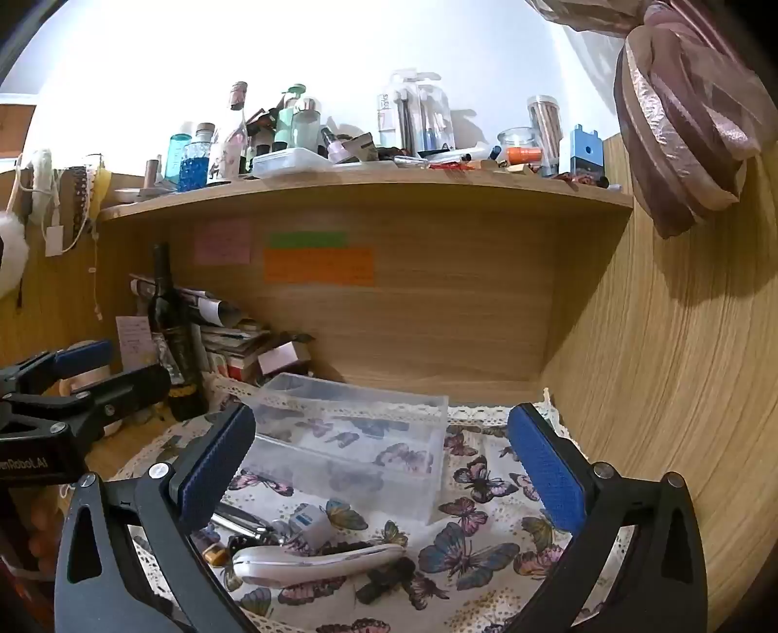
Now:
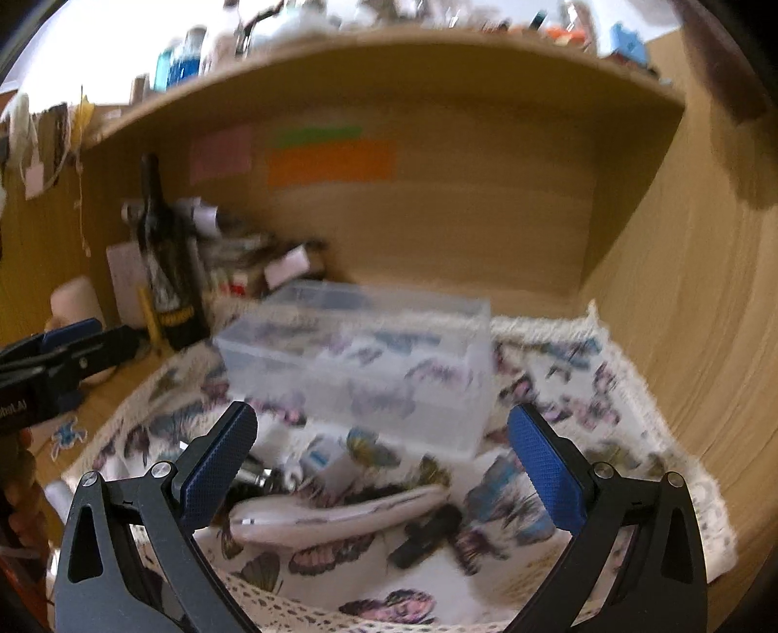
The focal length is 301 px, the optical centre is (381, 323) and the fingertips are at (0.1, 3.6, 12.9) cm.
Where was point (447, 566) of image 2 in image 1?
[401, 603]
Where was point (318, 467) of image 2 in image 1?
[303, 526]
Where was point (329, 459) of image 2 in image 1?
[312, 520]
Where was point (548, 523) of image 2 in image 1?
[484, 574]
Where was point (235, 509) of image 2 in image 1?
[237, 554]
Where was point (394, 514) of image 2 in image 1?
[361, 562]
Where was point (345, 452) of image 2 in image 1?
[324, 516]
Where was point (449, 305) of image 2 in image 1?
[416, 398]
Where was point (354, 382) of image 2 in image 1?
[333, 462]
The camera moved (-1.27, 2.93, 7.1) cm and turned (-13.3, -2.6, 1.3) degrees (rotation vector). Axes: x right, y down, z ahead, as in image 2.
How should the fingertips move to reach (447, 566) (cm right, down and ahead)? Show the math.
Match in image 1: (401, 603)
Lens distortion: too large to triangulate
Estimated depth ≈ 14.5 cm
Right of the camera ≈ 4.3 cm
Down from the camera ≈ 15.8 cm
From the fingertips = (right, down, depth) − fingertips = (4.3, 15.8, 14.5) − (0.1, 3.6, 12.9) = (4.2, 12.2, 1.6) cm
Between the fingers? no
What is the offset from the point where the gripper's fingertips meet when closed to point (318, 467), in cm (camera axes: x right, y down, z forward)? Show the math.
Match in image 1: (303, 526)
Lens distortion: too large to triangulate
Estimated depth ≈ 18.6 cm
Right of the camera ≈ -4.3 cm
Down from the camera ≈ 9.9 cm
From the fingertips = (right, down, depth) − fingertips = (-4.3, 9.9, 18.6) − (0.1, 3.6, 12.9) = (-4.4, 6.3, 5.7) cm
Between the fingers? no
